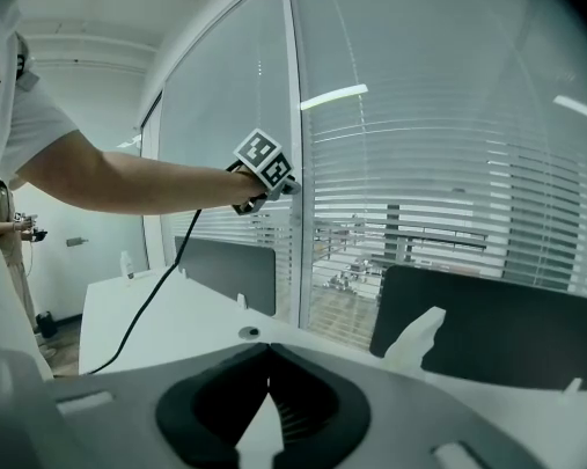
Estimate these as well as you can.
camera range to the surface at (176, 309): 0.581 metres
line length the surface at (401, 275) to the surface at (176, 309): 0.786 metres
lens-to-surface at (349, 140) distance: 0.435 metres
the surface at (271, 225) distance from lens: 0.584 metres
real distance the surface at (271, 225) to the surface at (349, 140): 0.341 metres
the surface at (256, 111) depth: 0.592 metres
farther one between the surface at (296, 112) and the surface at (161, 237): the surface at (161, 237)
the surface at (401, 275) camera distance: 0.357 metres
